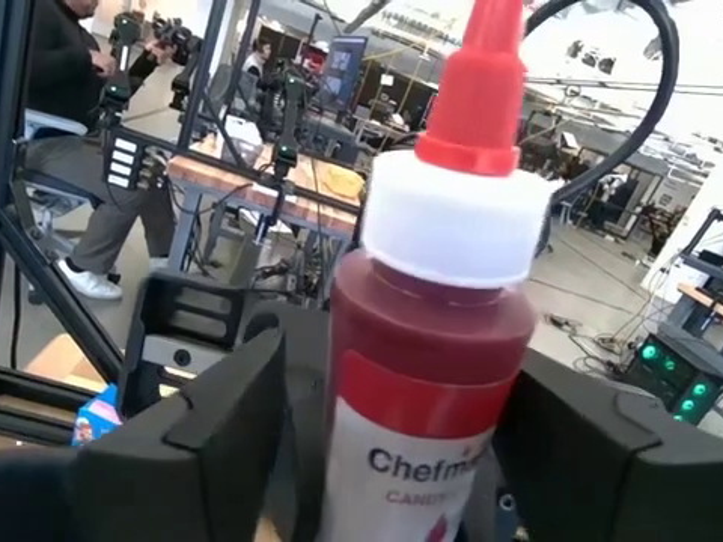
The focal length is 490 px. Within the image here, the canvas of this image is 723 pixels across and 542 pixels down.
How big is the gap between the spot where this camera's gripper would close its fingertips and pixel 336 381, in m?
0.028

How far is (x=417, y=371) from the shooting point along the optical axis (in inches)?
2.85

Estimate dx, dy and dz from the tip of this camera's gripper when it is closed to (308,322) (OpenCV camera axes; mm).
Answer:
(-22, -2, 44)

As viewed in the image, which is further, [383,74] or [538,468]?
[383,74]

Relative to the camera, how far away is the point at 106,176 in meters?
1.807

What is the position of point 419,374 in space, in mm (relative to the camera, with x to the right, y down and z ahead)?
(8, 15, 73)

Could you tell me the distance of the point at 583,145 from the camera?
4957mm

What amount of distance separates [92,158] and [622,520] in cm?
234.5

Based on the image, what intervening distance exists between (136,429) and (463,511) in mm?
63

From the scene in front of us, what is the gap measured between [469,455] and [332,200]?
6.108ft

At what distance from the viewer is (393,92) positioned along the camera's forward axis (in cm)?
475.8

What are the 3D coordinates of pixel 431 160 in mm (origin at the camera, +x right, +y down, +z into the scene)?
(10, -16, 72)

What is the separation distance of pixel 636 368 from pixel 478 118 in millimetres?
3855

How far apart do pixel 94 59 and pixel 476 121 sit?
2.025 metres

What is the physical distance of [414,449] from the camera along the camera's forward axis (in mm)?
79

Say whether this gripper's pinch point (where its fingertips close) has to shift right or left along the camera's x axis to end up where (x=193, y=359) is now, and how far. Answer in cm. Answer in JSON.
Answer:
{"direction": "left", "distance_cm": 6.6}

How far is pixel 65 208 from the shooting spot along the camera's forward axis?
2.283 metres

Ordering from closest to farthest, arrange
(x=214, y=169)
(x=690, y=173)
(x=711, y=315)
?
(x=214, y=169)
(x=711, y=315)
(x=690, y=173)

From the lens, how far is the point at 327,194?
195.6 centimetres

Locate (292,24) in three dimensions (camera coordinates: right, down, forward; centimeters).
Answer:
(-57.9, -206.8, 406.0)

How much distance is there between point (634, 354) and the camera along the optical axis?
11.634ft

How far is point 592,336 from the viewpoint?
4050 mm

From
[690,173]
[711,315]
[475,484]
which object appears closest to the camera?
[475,484]

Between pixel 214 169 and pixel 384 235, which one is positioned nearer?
pixel 384 235

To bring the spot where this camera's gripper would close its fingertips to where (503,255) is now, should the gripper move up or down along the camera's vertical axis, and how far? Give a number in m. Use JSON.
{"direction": "up", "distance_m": 0.020}

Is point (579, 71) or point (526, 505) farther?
point (579, 71)

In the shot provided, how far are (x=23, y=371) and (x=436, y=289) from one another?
2.045 ft
